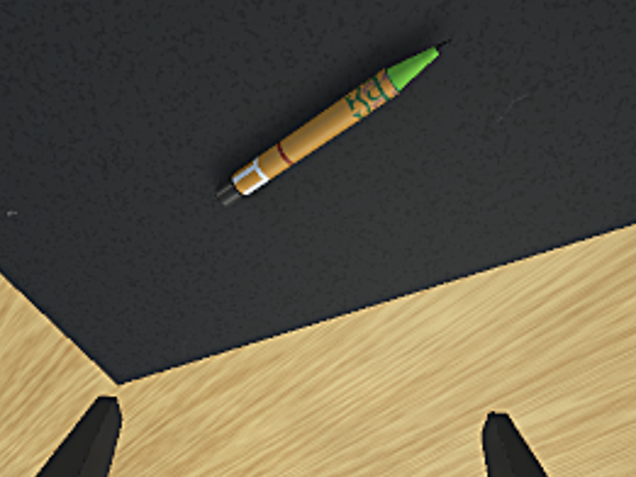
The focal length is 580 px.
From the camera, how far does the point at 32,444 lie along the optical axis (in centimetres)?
35.1

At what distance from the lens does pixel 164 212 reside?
24.3 cm

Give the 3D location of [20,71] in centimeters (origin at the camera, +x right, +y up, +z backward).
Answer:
(-10.4, 5.8, -21.1)

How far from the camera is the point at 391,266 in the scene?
0.830 ft

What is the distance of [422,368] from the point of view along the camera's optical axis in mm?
292

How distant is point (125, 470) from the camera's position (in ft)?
1.193

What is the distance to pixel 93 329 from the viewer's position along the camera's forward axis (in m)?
0.286

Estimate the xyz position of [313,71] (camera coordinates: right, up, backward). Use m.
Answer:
(-0.002, 0.056, -0.206)

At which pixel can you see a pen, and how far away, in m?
(325, 127), 0.207 m

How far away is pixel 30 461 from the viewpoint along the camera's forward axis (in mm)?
363

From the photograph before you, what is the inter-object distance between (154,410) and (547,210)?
23.2 centimetres

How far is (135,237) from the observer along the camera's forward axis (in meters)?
0.251
